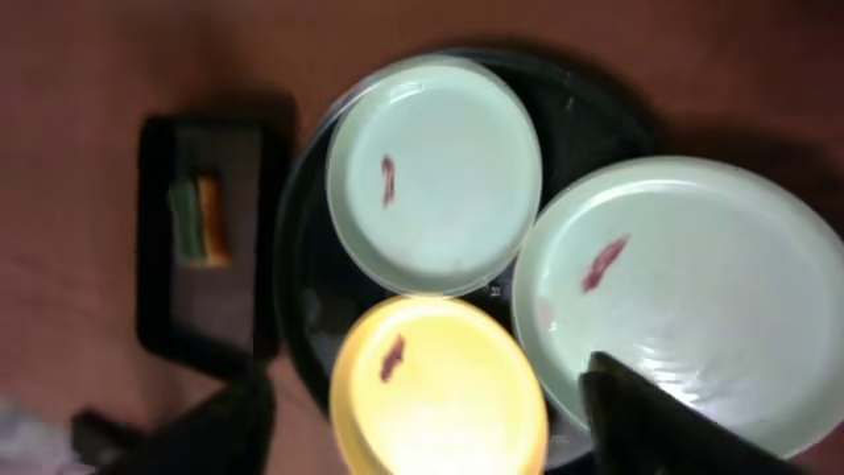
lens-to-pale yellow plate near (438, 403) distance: 0.354 meters.
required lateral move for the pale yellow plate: Right.
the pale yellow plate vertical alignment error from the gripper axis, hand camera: 0.202 meters down.
